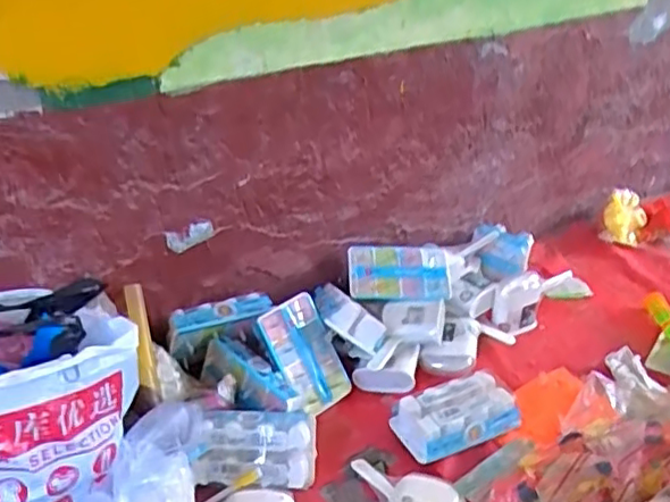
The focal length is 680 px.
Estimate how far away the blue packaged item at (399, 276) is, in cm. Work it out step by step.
Endpoints: (348, 272), (450, 274)
Real size ≈ 18.3 cm
Apparent size = √((450 - 348)² + (274 - 272)²) = 102 px
Distance = focal length · real size / apparent size = 680 · 18.3 / 102 = 122.0 cm
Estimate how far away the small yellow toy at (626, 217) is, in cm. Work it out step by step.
Endpoints: (623, 188), (623, 245)
Real size ≈ 12.9 cm
Apparent size = 245 - 188 = 57 px
Distance = focal length · real size / apparent size = 680 · 12.9 / 57 = 153.9 cm
